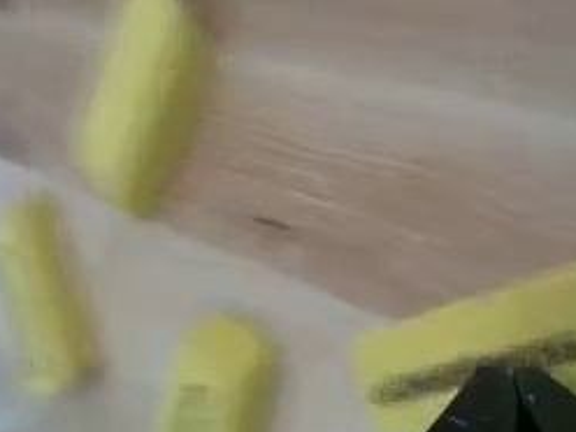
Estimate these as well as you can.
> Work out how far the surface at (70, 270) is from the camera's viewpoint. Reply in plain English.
Approximately 23.0cm.
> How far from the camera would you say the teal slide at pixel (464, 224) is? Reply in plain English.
I can't tell, because I don't see any teal slide.
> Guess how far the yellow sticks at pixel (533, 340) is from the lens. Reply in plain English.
11.5cm.
